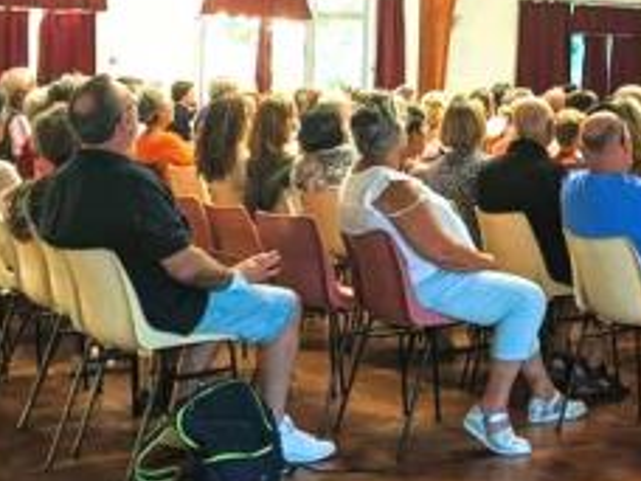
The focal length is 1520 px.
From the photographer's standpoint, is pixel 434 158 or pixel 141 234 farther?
pixel 434 158

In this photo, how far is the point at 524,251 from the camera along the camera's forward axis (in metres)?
5.63

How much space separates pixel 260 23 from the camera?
17.3m

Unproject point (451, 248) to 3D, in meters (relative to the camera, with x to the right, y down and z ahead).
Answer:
(0.42, 0.03, 4.89)

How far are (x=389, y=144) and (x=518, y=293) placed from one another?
644 mm

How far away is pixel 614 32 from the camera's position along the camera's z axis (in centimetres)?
1936

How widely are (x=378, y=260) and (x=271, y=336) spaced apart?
477mm

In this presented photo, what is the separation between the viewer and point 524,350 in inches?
194

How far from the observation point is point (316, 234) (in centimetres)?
535

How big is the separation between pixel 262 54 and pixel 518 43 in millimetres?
3398

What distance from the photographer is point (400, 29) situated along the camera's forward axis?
1781 centimetres

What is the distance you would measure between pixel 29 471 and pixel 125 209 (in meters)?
0.93

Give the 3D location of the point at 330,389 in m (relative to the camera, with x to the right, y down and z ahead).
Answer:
(0.04, 0.55, 5.70)

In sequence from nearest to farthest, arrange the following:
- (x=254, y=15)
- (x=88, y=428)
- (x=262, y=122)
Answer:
(x=88, y=428) → (x=262, y=122) → (x=254, y=15)

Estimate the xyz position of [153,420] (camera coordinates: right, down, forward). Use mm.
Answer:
(-547, 599, 5309)

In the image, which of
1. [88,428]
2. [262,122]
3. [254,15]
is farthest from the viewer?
[254,15]

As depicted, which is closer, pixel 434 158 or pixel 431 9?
pixel 434 158

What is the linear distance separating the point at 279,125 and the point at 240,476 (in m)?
2.31

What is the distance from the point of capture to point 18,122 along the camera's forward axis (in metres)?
9.36

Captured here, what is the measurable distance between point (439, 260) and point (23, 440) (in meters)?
1.50

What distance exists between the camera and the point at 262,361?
15.8 feet

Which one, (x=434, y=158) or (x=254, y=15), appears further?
(x=254, y=15)

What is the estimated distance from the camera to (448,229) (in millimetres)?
5012
